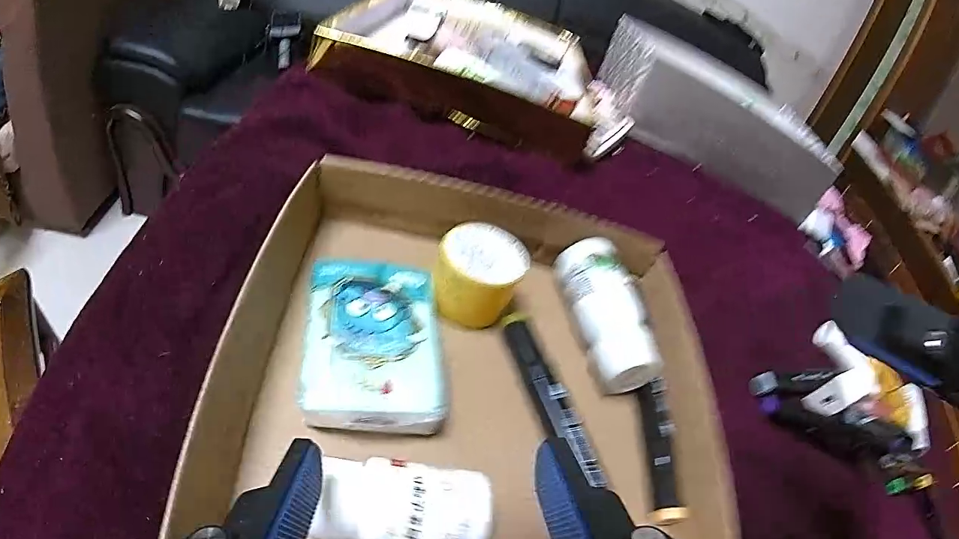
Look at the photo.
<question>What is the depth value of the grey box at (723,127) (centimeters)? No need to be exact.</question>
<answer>37 cm</answer>
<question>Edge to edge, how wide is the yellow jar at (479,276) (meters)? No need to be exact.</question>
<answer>0.04 m</answer>
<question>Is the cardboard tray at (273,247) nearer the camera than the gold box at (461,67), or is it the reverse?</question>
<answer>the cardboard tray</answer>
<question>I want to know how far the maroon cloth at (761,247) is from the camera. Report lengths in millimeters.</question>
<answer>366 mm</answer>
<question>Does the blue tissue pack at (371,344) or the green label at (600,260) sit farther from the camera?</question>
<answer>the green label</answer>
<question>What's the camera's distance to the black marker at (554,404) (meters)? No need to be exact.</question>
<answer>0.19 m</answer>
